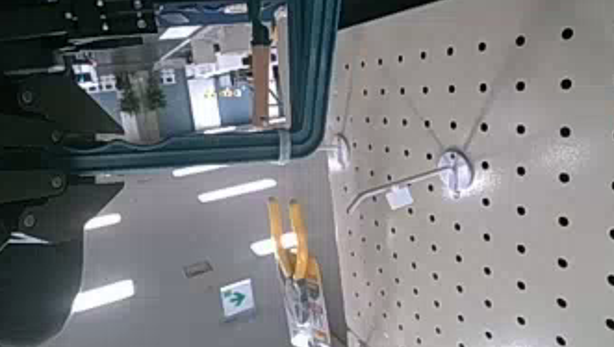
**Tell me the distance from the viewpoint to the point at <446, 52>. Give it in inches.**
About 12.5 in from the camera.

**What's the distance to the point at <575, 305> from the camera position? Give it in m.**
Roughly 0.269 m.

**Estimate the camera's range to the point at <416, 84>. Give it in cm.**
The point at <416, 84> sits about 35.3 cm away.

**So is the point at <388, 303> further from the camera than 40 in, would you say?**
No

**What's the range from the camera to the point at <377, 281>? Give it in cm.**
Maybe 47.9 cm.

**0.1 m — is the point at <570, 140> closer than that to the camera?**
No

